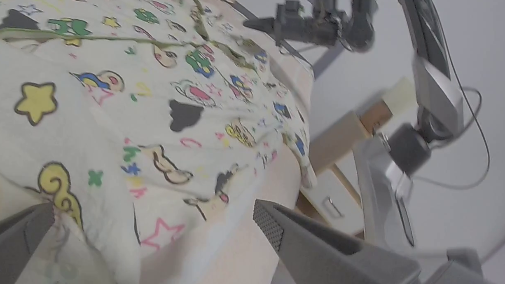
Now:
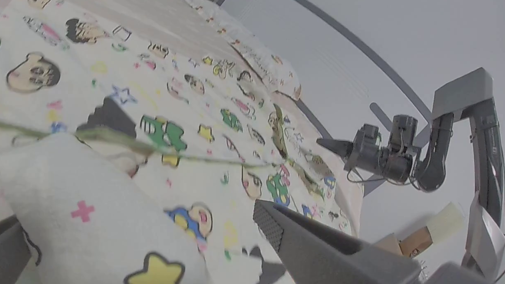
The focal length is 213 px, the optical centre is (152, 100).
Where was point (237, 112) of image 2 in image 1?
[153, 10]
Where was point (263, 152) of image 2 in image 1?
[181, 36]
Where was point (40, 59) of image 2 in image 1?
out of view
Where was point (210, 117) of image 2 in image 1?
[121, 15]
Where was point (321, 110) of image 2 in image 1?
[257, 7]
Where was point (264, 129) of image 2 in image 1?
[185, 21]
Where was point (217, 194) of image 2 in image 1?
[124, 63]
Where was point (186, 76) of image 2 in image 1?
out of view
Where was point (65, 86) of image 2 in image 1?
out of view
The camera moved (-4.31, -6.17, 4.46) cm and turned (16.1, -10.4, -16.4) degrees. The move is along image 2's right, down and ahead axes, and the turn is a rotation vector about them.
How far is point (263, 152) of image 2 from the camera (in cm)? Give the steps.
In image 1: (181, 36)
Lens distortion: too large to triangulate
Estimated depth ≈ 29.0 cm
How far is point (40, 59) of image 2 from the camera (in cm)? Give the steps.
In image 1: out of view, so can't triangulate
Estimated depth ≈ 16.9 cm
